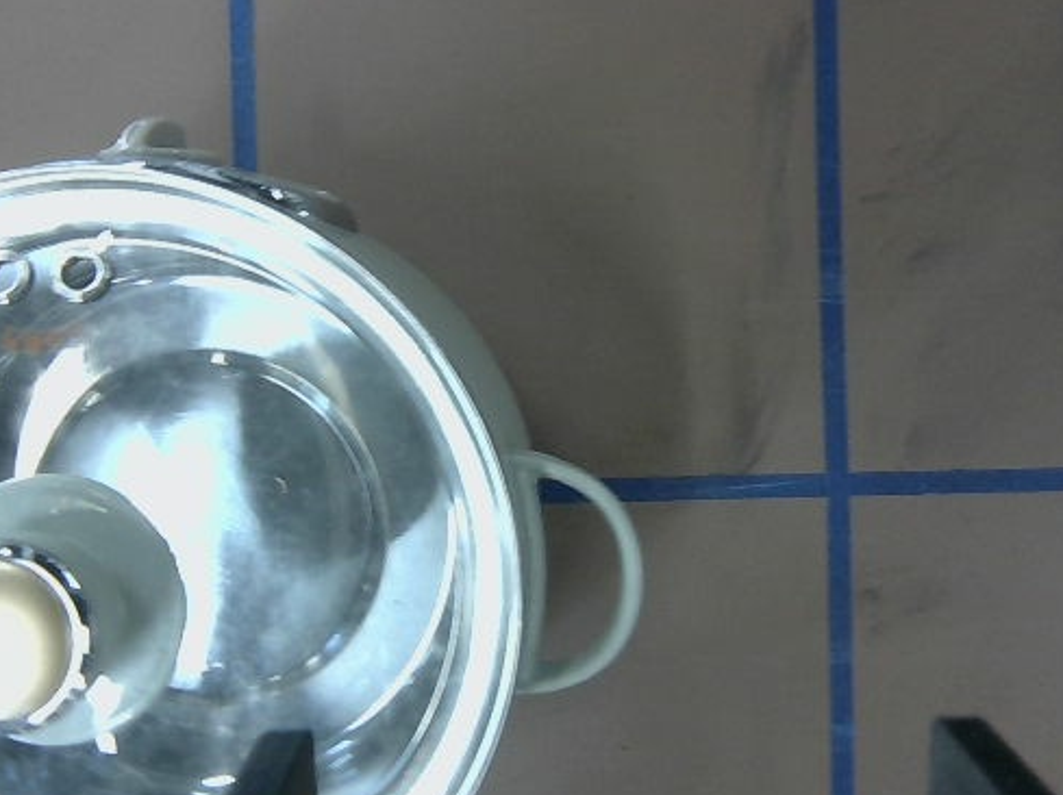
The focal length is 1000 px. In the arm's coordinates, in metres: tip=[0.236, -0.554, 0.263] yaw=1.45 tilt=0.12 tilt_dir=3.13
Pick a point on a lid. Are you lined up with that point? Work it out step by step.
Lid: at (174, 509)
Spot straight below the gripper: (580, 530)
Offset right in the image ≈ -0.153 m
Offset up in the image ≈ 0.016 m
Image right, in the arm's axes = (cos(yaw), sin(yaw)) = (cos(1.45), sin(1.45)) = (0.121, 0.993)
Image up, in the arm's axes = (-sin(yaw), cos(yaw)) = (-0.993, 0.121)
Move = offset right × image right + offset up × image up = -0.153 × (0.121, 0.993) + 0.016 × (-0.993, 0.121) = (-0.034, -0.150) m
Target = tip + move = (0.236, -0.554) + (-0.034, -0.150) = (0.202, -0.704) m
Distance to move = √((-0.034)² + (-0.150)²) = 0.154 m
Lined up (within 0.02 m)? 0.154 ≥ 0.02, so no
